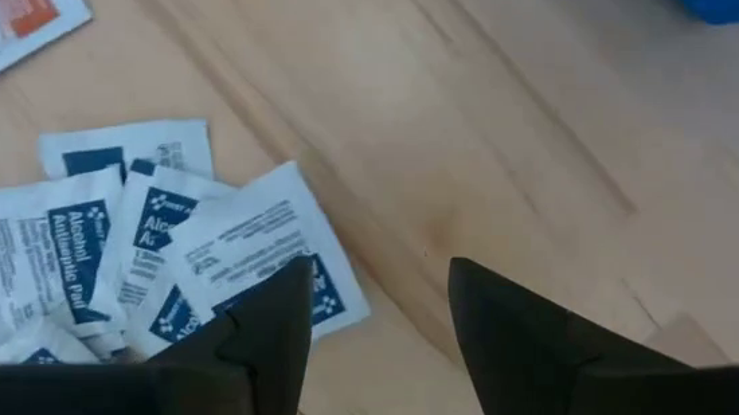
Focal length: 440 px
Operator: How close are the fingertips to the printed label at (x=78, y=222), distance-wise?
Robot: 9.4 cm
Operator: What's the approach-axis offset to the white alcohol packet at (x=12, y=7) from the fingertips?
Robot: 5.0 cm
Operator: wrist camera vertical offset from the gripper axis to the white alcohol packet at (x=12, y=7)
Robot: up by 6.4 cm
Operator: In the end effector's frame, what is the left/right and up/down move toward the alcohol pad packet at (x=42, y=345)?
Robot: left by 10.0 cm; down by 3.1 cm
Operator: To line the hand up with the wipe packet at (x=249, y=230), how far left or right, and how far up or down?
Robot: left by 3.7 cm; up by 0.2 cm
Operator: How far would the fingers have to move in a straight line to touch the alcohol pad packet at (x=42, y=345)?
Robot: 10.5 cm
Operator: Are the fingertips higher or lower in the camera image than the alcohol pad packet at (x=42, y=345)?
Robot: higher
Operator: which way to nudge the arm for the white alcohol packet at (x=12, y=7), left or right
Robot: left
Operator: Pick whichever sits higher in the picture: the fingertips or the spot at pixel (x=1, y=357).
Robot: the fingertips
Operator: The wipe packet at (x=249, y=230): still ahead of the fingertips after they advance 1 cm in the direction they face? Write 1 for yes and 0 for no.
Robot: 1
